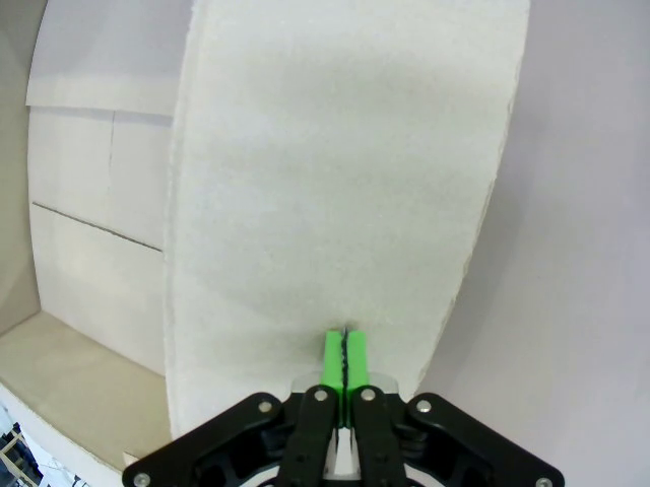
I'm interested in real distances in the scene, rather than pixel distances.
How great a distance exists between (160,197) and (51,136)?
0.454 ft

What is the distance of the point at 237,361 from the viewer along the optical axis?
13.7 centimetres

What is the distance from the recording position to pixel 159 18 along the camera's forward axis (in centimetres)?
19.3

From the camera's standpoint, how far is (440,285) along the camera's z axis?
124 millimetres

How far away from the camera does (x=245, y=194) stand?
0.376ft

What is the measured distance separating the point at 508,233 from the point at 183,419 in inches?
8.12

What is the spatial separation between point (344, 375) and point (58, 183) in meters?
0.296

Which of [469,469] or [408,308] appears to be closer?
[469,469]

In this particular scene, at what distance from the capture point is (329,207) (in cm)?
11.5

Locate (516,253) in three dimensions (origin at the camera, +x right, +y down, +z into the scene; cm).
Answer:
(11.7, 0.2, 20.0)

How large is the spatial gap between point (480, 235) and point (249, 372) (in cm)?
15.1

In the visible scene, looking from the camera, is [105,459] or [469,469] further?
[105,459]

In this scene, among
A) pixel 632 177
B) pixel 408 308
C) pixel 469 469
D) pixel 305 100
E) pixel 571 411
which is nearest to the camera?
pixel 469 469

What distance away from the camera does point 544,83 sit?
16.5 centimetres

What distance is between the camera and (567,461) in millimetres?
241

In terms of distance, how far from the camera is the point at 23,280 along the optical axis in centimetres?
28.0

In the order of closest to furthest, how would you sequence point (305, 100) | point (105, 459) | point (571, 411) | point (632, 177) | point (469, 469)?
point (469, 469)
point (305, 100)
point (632, 177)
point (105, 459)
point (571, 411)

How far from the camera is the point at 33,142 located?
0.814 ft

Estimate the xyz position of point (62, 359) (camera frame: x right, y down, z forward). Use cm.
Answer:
(-24.7, 10.4, 26.7)

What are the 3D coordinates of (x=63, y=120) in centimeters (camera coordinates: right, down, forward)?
(-21.9, -10.9, 23.4)

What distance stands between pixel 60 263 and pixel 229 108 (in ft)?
0.945

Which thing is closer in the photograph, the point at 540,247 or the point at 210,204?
the point at 210,204

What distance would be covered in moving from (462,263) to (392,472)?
2.98 inches
